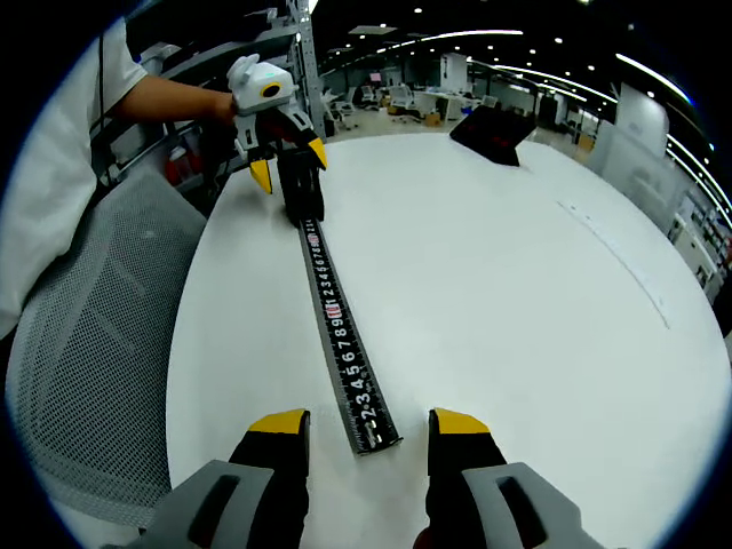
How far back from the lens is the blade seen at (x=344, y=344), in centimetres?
Approximately 16.2 centimetres.

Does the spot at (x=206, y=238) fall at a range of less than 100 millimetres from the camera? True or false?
False.

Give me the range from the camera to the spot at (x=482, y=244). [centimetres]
Approximately 23.2 centimetres.

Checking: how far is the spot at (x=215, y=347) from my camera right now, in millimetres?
Approximately 174 millimetres.

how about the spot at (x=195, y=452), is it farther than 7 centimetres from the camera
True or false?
True.

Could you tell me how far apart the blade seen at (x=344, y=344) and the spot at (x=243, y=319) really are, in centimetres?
Approximately 9.9 centimetres.

